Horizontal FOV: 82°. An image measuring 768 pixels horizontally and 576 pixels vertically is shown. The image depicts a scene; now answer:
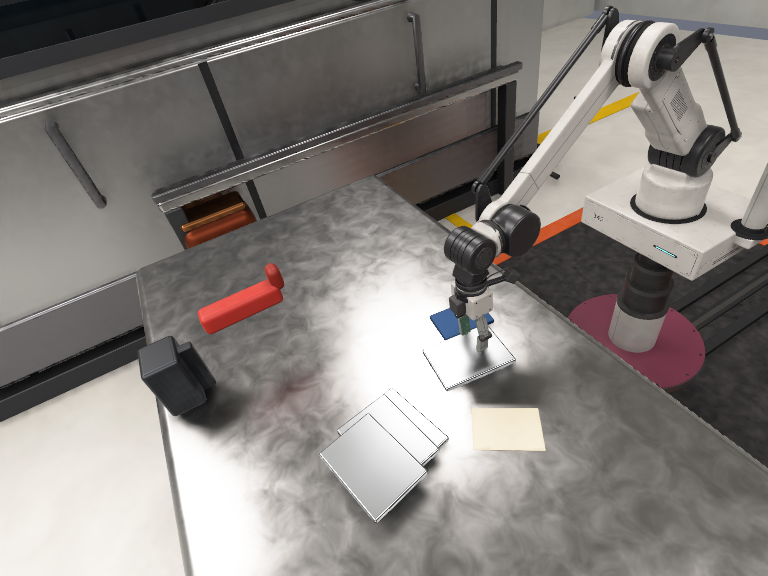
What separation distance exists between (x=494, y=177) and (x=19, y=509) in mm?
3030

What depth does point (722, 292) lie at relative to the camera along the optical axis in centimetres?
208.9

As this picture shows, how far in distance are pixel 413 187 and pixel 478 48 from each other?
32.93 inches

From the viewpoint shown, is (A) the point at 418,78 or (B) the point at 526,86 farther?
(B) the point at 526,86

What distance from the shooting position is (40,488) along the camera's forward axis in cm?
189.5

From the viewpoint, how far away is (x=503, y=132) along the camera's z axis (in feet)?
8.93

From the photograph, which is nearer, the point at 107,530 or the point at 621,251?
the point at 107,530

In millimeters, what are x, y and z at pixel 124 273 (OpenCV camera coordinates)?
(-1281, -72, 2189)

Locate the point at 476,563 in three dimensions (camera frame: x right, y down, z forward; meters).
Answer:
(0.145, 0.432, 0.696)

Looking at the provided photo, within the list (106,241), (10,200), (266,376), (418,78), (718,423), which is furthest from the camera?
(418,78)

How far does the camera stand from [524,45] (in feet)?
8.56

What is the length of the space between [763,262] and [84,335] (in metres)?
3.40

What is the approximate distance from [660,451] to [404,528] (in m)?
0.47

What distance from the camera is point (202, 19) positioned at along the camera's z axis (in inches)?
72.43

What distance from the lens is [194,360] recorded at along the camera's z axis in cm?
98.3

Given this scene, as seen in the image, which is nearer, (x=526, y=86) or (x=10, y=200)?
(x=10, y=200)

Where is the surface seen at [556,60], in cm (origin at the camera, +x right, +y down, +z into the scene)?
(189.6, -250.1, 487.4)

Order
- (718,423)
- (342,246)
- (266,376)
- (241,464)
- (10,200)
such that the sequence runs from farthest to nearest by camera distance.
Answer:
(10,200) > (718,423) > (342,246) > (266,376) > (241,464)

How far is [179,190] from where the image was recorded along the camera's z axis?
194.3 cm

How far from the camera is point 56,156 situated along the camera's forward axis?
5.925 ft

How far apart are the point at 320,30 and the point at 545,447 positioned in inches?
78.74

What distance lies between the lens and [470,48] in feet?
8.03

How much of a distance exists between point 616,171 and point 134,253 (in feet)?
9.85
